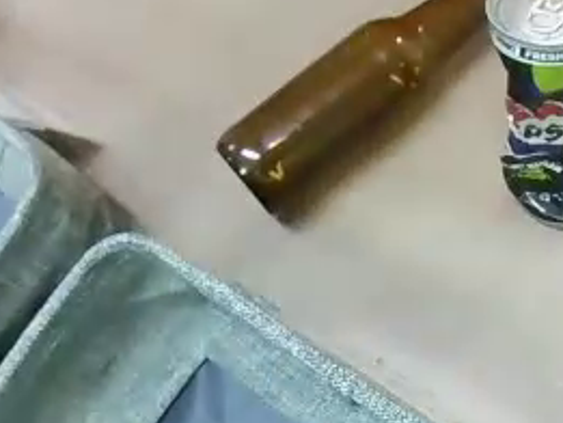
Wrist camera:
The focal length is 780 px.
Question: i need the depth for the Can basket @ x=175, y=307
[inches]
Answer: 15.7

Question: Depth reading at the surface at x=447, y=52? [inches]
Answer: 16.4

Question: Depth estimate for the surface at x=83, y=160, please. [inches]
Answer: 20.1

